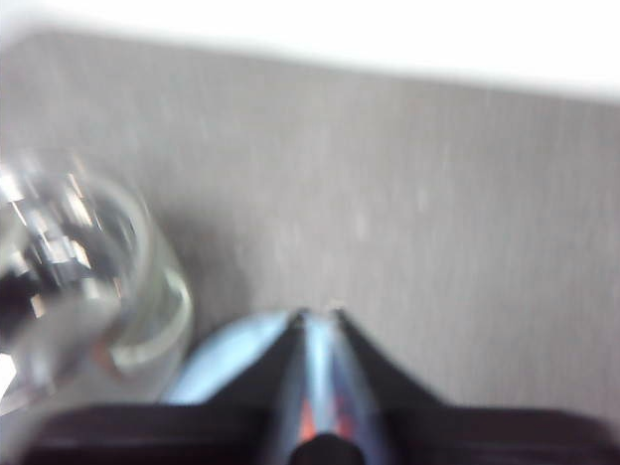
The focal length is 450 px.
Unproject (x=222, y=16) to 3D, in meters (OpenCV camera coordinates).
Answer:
(-0.150, -0.369, 0.770)

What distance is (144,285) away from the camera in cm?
33.4

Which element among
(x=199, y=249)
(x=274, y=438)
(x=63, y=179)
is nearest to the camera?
(x=274, y=438)

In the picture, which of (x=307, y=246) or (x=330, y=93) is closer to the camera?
(x=307, y=246)

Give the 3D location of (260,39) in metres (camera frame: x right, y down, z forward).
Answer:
(-0.085, -0.334, 0.778)

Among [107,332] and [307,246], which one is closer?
[107,332]

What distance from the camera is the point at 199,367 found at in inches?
16.04

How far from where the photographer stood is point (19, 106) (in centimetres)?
72.5

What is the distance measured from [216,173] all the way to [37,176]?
0.23 m

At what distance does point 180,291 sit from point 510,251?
0.35 meters

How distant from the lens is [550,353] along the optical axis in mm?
411

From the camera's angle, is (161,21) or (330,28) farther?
(161,21)

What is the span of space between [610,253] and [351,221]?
0.28 metres

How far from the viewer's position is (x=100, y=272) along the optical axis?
45.7 centimetres

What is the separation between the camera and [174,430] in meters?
0.05

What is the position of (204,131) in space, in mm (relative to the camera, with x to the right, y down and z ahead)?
(-153, -147, 655)

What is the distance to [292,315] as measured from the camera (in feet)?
1.50

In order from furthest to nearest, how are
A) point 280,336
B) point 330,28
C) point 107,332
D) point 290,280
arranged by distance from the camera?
point 330,28, point 290,280, point 107,332, point 280,336

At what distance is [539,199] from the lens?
0.53 metres

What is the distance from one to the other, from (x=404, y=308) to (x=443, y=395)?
9.1 centimetres

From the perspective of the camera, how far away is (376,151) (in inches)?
23.79

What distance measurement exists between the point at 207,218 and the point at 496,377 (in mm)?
359

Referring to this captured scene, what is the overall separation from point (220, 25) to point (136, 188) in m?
0.37
